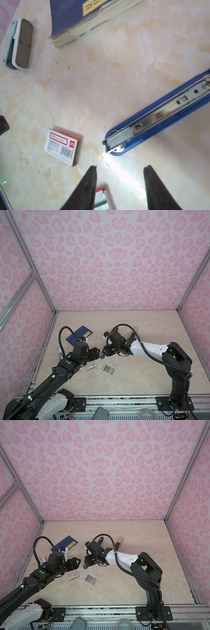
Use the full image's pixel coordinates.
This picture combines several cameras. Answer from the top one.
Along the hand's own axes, what displacement gets it to the pale stapler seen at (19, 44)? Roughly is fine. Write numbers in words. Answer: left: two hundred ten millimetres, up: eighty-four millimetres, forward: two hundred eighteen millimetres
Lateral offset, tool tip to the white sleeve seen at (63, 147)? Roughly is fine. Write numbers in words. Answer: left: ninety-three millimetres
Give the along-axis distance from the fingertip plane to the white sleeve seen at (63, 147). Roughly is fine. Write numbers in words. Answer: eighty-five millimetres
